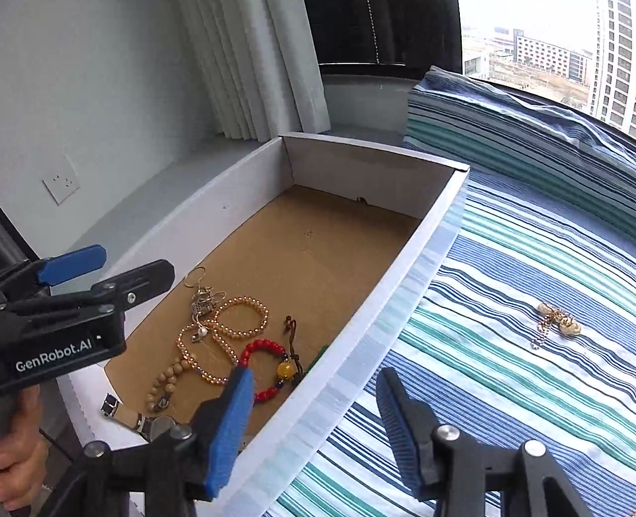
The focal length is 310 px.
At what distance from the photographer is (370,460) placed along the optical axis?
0.707ft

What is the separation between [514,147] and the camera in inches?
16.81

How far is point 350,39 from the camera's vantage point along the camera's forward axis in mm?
634

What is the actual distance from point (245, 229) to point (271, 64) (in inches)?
15.61

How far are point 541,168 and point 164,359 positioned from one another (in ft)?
2.11

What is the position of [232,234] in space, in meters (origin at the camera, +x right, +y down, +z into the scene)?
(-0.133, -0.039, 0.463)

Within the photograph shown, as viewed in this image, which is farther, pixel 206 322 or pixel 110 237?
pixel 110 237

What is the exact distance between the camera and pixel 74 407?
0.19 m

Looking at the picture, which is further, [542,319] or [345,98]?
[345,98]

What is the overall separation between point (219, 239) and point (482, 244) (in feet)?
1.24

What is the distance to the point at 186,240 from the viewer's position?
39.8 centimetres

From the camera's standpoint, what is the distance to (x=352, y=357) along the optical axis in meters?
0.20

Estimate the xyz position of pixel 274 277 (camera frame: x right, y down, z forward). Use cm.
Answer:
(-5.4, 2.3, 38.0)

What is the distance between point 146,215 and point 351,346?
0.59 meters

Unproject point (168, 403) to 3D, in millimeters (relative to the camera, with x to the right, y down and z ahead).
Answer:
(-166, 156, 280)

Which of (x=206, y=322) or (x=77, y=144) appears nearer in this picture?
(x=206, y=322)

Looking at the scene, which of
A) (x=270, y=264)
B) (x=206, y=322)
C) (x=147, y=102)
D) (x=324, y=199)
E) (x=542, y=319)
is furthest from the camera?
(x=147, y=102)

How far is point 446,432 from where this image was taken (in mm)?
71

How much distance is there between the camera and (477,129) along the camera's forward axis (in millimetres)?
462

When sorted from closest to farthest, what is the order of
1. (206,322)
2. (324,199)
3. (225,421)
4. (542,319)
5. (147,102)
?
1. (225,421)
2. (542,319)
3. (206,322)
4. (324,199)
5. (147,102)

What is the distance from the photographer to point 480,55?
478mm

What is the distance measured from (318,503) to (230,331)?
20.8cm

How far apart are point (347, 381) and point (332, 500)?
0.11 meters
